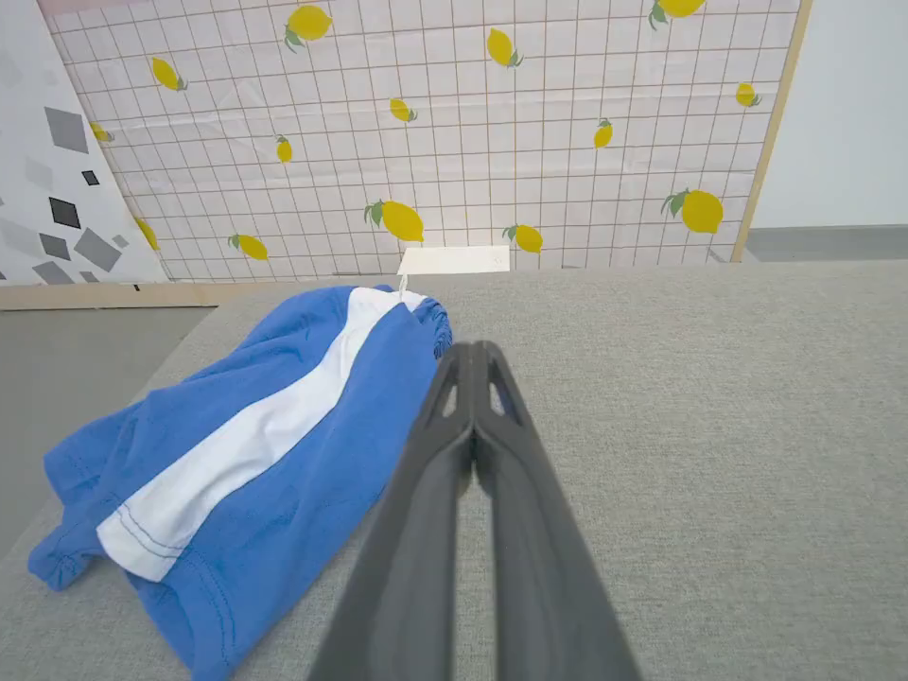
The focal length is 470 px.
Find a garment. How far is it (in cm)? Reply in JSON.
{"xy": [218, 485], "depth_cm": 22.9}
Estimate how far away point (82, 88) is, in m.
0.834
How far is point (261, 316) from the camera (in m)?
0.451
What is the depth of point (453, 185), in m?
0.904
